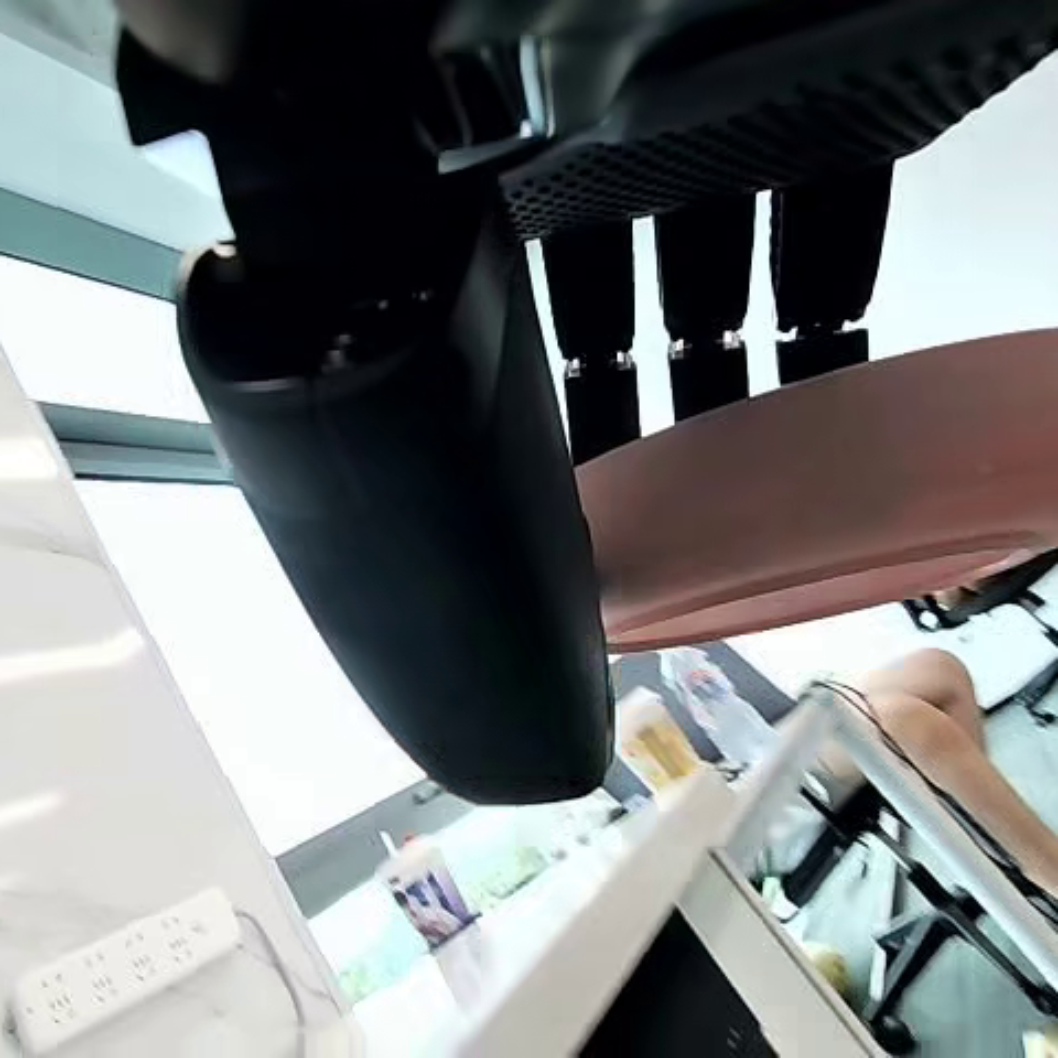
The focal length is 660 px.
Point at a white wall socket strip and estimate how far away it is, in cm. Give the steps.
Pixel: (126, 966)
Endpoints: (107, 936), (139, 1001)
Size in pixels = √((139 - 107)² + (1001 - 936)²) = 72 px
True size ≈ 6.8 cm
Distance = focal length · true size / size in pixels = 660 · 6.8 / 72 = 62.3 cm
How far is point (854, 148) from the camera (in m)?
0.07
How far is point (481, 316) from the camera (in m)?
0.06
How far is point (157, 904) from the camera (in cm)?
69.3
